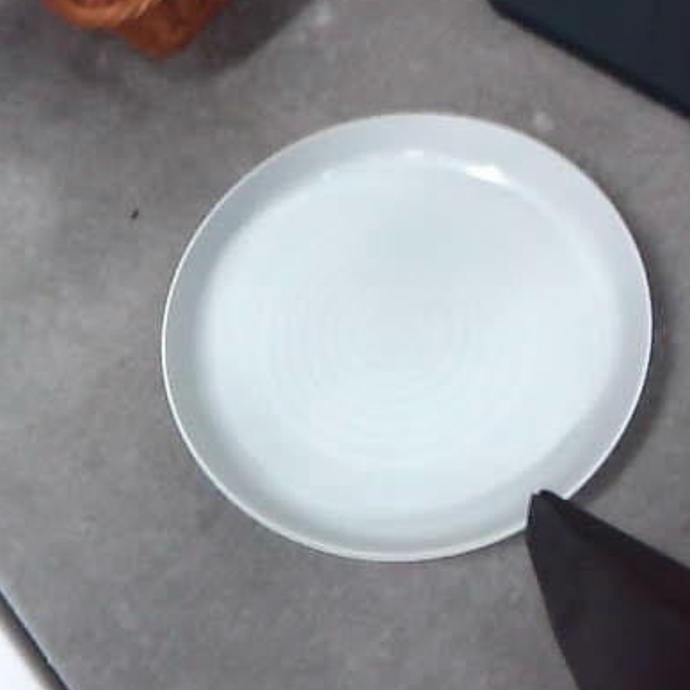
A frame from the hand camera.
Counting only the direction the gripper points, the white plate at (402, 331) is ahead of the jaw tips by 19.6 cm.
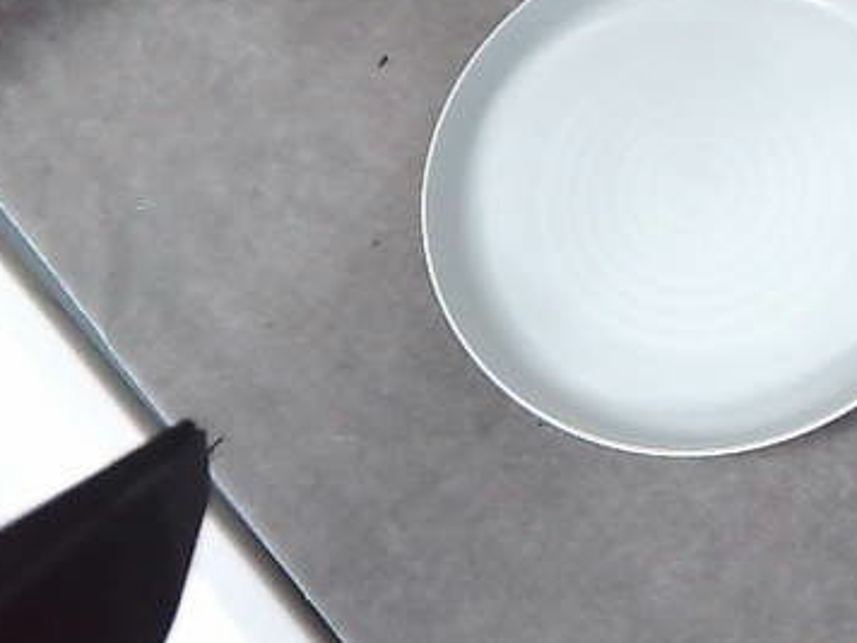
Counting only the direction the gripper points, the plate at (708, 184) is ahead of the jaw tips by 23.8 cm.
